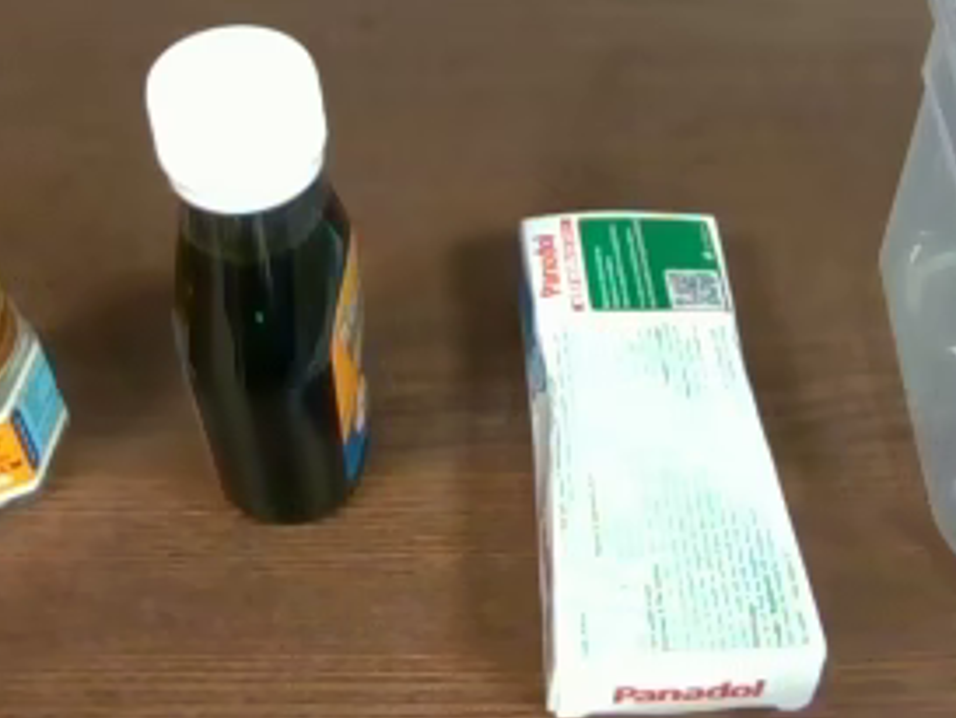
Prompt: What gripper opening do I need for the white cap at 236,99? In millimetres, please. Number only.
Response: 29

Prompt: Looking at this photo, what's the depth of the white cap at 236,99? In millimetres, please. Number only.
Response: 196

